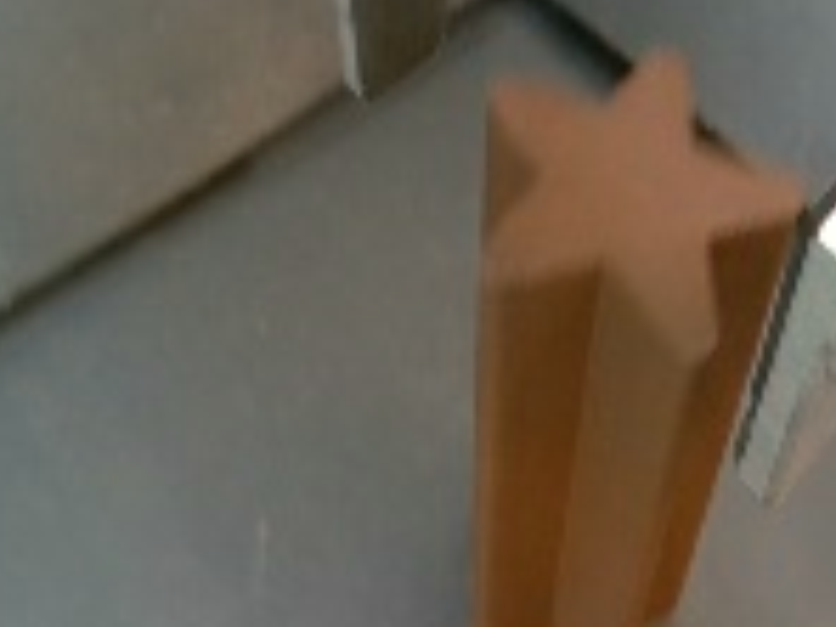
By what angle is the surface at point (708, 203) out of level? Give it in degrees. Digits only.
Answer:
1
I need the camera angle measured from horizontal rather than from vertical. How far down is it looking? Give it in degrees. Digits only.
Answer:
46
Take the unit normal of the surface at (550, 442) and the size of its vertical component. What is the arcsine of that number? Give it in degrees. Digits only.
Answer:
1
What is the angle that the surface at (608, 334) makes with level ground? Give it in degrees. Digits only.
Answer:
90
